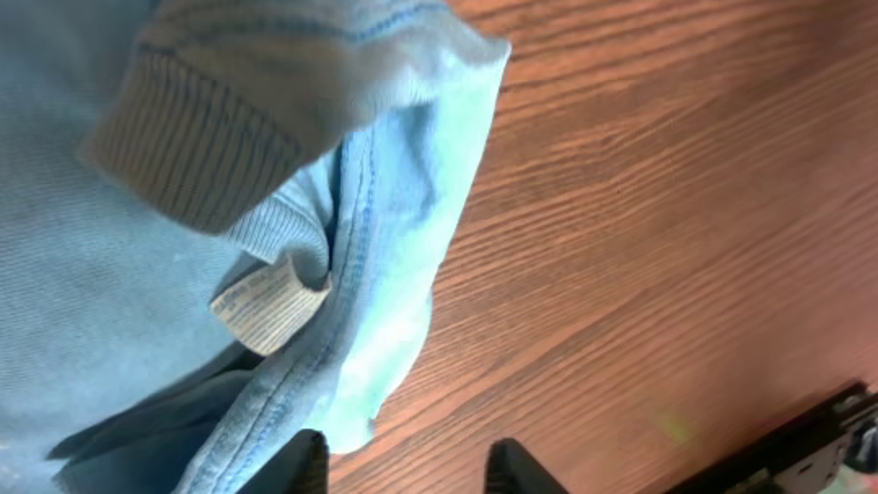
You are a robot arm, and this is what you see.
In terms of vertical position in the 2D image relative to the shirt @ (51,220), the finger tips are further down.
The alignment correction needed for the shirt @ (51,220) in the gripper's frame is 9.7 cm left and 2.1 cm up.
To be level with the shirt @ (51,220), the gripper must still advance 6.3 cm.
